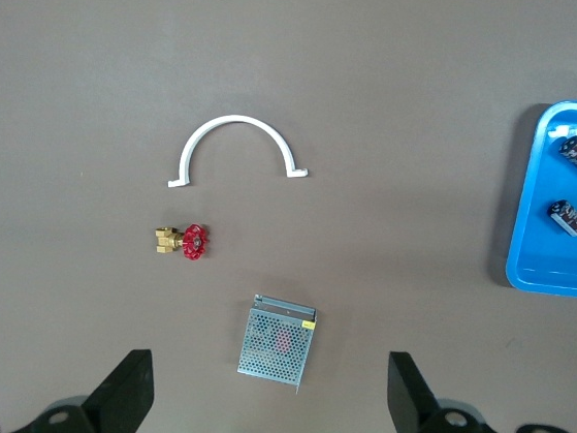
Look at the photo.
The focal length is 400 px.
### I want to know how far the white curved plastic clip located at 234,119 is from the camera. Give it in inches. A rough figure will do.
22 in

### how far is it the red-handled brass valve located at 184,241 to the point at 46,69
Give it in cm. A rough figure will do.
31 cm

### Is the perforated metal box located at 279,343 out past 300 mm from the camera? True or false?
true

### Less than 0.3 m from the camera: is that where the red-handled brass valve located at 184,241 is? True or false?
false

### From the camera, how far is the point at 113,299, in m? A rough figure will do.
0.64 m

